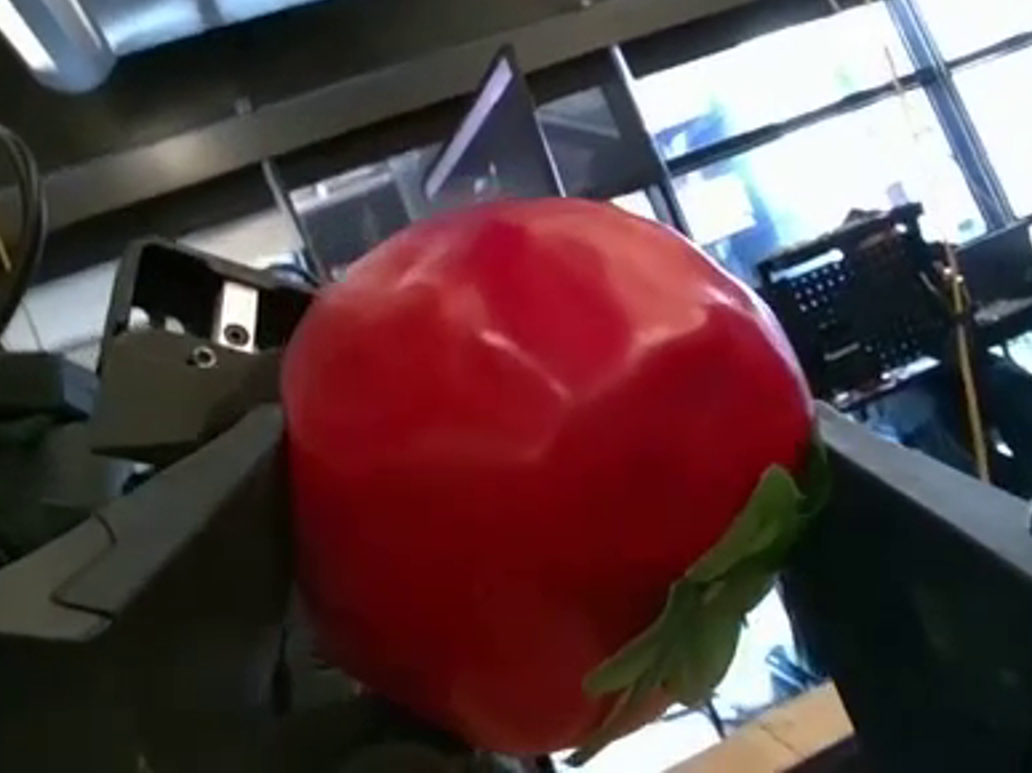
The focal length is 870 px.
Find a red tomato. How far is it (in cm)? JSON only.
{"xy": [545, 390], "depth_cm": 8.5}
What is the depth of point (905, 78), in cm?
412.1
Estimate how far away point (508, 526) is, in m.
0.084
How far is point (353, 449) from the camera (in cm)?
8.9
